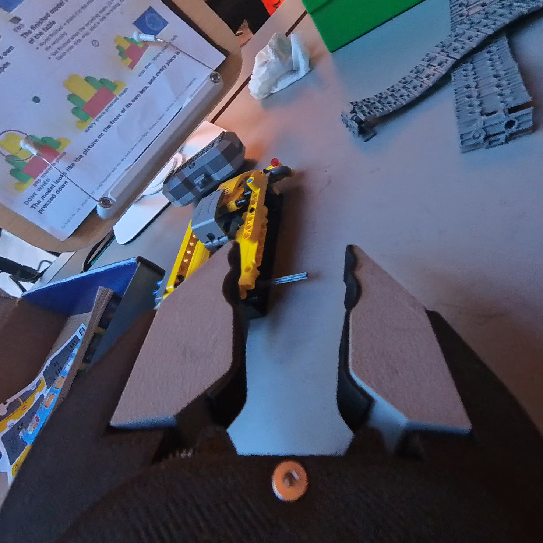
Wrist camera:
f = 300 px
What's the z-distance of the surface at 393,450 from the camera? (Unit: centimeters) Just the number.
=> 6.4
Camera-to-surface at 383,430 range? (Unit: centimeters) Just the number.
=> 6.4
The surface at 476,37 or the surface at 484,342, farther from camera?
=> surface at 476,37
